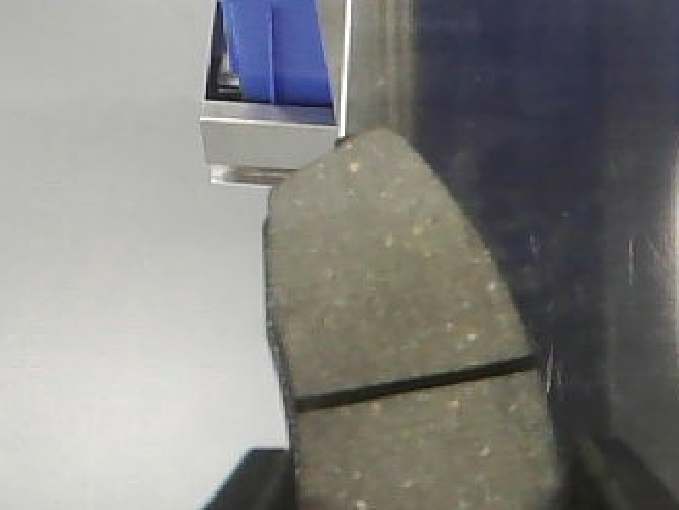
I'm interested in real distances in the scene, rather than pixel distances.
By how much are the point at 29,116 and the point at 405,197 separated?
52.39 inches

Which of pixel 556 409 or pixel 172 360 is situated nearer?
pixel 556 409

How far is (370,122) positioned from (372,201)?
0.224 meters

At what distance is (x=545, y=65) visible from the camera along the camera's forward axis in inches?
14.28

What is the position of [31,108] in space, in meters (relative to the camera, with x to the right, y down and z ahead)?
(-0.402, -0.193, 1.399)

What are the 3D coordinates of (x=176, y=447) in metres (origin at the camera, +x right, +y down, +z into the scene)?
(-0.177, 0.210, 1.139)

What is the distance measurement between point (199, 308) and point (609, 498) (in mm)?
1137

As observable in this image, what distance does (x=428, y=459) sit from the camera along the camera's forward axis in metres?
0.115

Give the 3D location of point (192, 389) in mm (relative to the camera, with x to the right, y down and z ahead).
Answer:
(-164, 151, 1171)

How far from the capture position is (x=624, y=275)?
0.319 meters

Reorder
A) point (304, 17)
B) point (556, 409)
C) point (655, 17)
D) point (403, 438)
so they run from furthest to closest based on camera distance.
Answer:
1. point (304, 17)
2. point (655, 17)
3. point (556, 409)
4. point (403, 438)

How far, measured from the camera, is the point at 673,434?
0.960 ft

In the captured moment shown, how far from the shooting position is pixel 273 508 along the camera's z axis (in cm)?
10.1

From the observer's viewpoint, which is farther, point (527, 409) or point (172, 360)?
point (172, 360)

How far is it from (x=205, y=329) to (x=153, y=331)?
5.9cm

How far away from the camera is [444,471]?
0.374 feet

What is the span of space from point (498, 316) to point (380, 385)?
0.017m

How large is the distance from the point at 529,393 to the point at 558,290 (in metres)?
0.207

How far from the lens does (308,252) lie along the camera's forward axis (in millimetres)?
133

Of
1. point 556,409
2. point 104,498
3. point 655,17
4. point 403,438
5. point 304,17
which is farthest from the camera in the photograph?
point 104,498

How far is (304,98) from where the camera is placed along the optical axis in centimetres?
98.6

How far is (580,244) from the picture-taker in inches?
12.83
